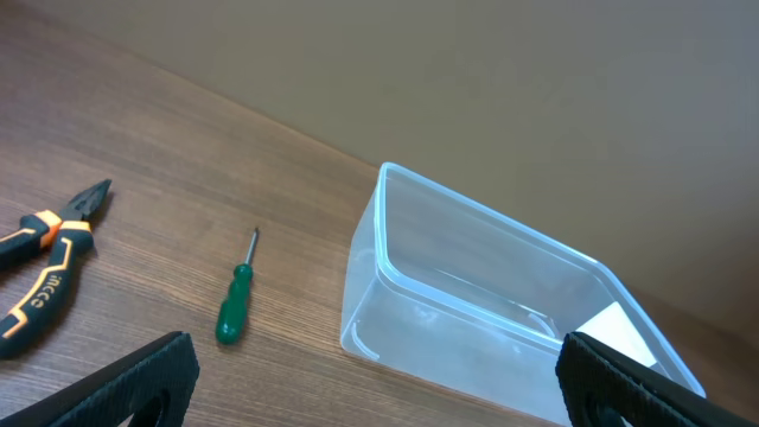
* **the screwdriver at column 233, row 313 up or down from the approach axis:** down
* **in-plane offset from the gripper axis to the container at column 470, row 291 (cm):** right by 10 and down by 20
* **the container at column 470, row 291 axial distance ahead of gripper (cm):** 29
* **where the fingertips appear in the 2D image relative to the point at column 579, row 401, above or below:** above
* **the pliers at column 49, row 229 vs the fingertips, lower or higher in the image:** higher
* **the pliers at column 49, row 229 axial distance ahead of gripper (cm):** 15
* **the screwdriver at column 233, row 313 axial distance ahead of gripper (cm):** 14
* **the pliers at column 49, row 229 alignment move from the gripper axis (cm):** left by 22 and down by 5
